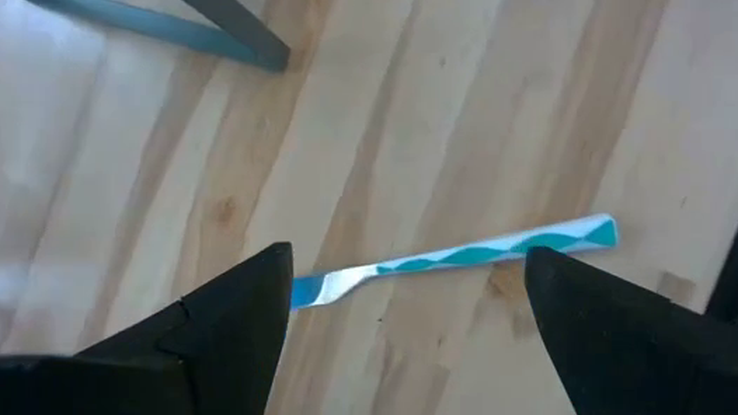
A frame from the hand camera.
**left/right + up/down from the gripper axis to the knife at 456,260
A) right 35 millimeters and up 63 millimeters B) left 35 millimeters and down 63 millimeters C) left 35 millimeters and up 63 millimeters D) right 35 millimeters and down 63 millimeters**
D

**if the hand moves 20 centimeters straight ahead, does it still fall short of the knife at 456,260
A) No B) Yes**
A

